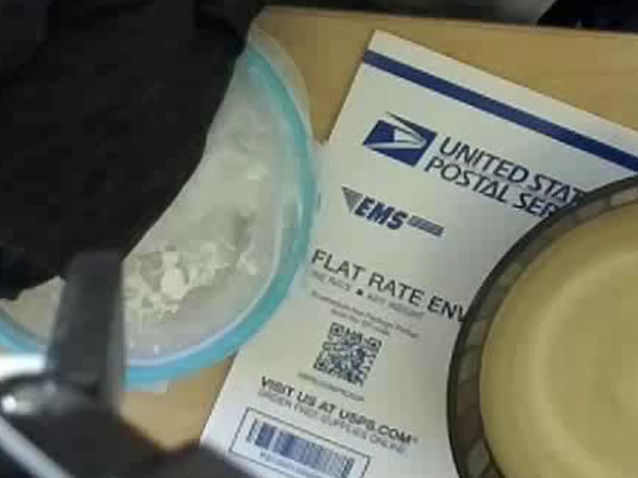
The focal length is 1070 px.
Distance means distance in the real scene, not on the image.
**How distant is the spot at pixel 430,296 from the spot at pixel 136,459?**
about 41.4 cm

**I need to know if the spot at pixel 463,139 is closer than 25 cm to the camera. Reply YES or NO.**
NO

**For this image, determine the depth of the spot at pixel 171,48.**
about 37.1 cm

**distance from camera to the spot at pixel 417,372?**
about 51.6 cm

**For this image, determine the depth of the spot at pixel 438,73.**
about 48.7 cm

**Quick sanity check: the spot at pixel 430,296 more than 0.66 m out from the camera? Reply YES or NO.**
NO

